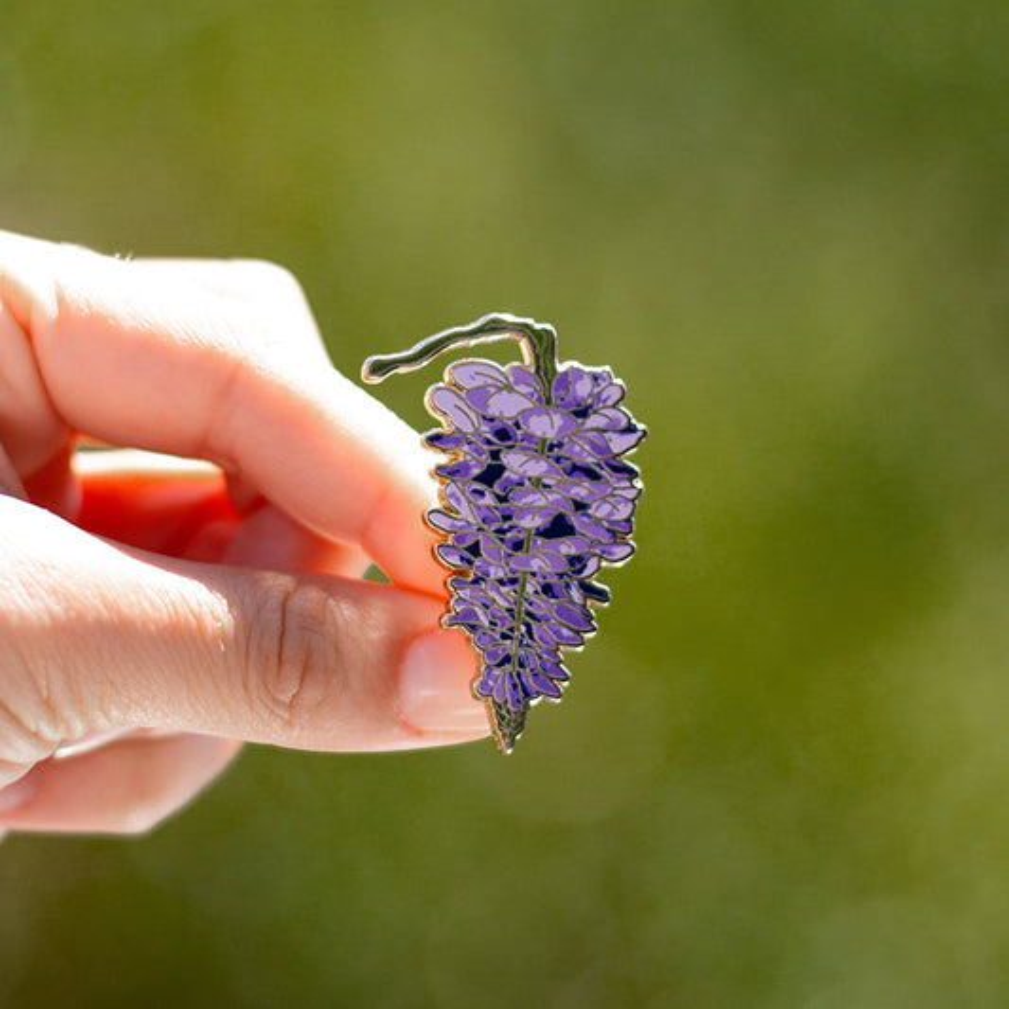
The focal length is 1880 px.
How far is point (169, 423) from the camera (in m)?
0.24
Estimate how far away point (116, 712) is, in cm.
21.9
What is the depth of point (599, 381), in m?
0.21
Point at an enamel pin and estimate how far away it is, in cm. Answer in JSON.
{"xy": [523, 506], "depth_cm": 21.7}
